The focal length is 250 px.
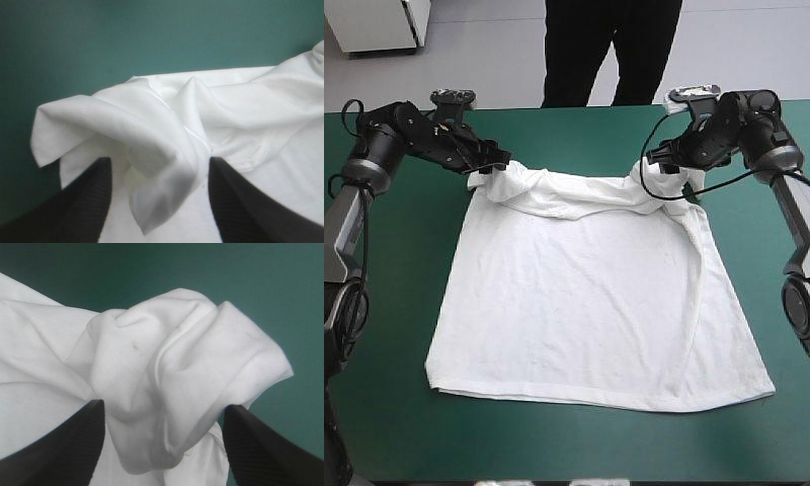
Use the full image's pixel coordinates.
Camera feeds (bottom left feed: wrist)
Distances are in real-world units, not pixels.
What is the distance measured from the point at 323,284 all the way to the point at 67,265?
0.251 m

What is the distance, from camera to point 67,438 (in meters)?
0.083

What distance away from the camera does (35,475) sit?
0.202ft

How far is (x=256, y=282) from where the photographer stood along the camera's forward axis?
0.240 metres

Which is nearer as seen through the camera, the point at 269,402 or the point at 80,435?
the point at 80,435

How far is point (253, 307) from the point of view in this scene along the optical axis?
0.779 ft

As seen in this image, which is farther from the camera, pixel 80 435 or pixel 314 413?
pixel 314 413

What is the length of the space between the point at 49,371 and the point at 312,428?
24.7 cm

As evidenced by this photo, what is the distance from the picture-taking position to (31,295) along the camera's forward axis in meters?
0.264

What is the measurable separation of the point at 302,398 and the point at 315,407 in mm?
13

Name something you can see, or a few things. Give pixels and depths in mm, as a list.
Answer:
- T-shirt (176, 359): 121 mm

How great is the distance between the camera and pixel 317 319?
0.230 meters

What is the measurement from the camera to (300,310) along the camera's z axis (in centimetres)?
23.2

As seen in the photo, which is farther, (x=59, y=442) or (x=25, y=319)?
(x=25, y=319)

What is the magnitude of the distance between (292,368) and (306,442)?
2.56 inches

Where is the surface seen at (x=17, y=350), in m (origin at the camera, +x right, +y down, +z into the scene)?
(-0.142, -0.002, 0.249)

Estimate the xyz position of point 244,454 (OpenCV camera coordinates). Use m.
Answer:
(0.032, 0.039, 0.096)

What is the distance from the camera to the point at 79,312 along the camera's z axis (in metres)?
0.253
